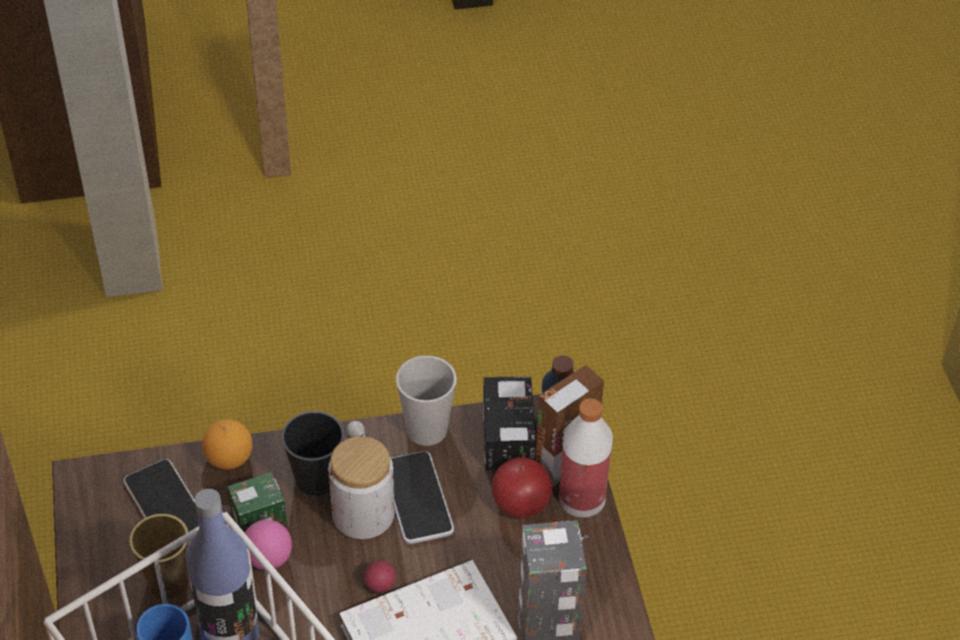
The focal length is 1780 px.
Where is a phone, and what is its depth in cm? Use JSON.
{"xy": [162, 493], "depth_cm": 247.3}
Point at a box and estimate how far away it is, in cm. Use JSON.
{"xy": [551, 581], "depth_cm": 219.1}
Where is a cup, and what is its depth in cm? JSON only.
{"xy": [153, 540], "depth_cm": 236.0}
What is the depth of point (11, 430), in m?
3.736
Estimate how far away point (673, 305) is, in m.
3.998
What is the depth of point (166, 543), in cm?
237.1
